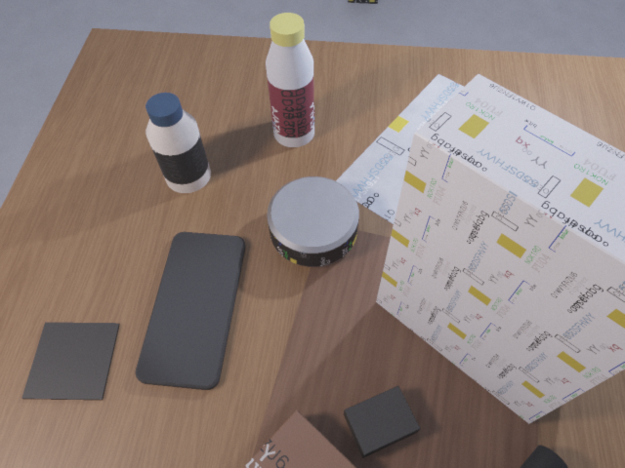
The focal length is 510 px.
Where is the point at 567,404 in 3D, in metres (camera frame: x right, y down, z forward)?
(0.205, 0.137, 0.411)

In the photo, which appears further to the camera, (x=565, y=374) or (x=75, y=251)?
(x=75, y=251)

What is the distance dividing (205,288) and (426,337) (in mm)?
198

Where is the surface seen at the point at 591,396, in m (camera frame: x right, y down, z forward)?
(0.226, 0.132, 0.413)

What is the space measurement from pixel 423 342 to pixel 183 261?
9.00 inches

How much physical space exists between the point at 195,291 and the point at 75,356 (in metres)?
0.113

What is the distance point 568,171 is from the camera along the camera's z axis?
0.832 ft

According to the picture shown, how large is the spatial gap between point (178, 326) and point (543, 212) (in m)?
0.314

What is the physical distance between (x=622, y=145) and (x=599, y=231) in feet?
1.260

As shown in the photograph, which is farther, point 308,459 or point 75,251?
point 75,251

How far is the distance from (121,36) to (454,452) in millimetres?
611

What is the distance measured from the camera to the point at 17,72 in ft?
5.196

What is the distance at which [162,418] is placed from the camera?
1.344ft

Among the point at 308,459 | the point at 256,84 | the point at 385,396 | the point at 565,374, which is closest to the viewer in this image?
the point at 565,374

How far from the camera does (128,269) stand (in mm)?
480

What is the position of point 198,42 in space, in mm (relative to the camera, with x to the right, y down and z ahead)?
(-144, -243, 647)

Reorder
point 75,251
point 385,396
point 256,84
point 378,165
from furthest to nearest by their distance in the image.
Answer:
point 256,84
point 378,165
point 75,251
point 385,396

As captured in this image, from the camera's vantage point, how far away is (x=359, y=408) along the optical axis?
39.3 cm

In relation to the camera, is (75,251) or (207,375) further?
(75,251)

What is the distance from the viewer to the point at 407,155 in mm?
546

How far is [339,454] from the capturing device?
0.368m

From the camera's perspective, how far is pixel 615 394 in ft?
1.358

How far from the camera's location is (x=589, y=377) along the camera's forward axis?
30.3 cm
